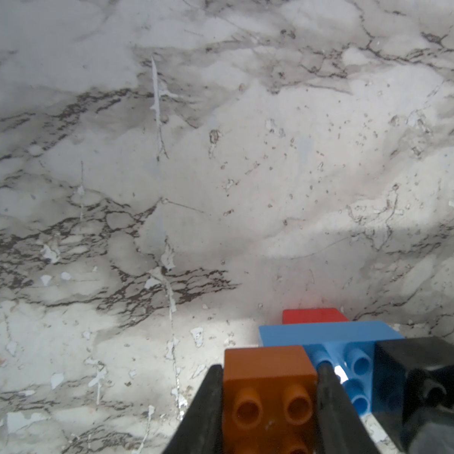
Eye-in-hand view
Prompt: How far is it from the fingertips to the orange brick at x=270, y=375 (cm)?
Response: 1.9 cm.

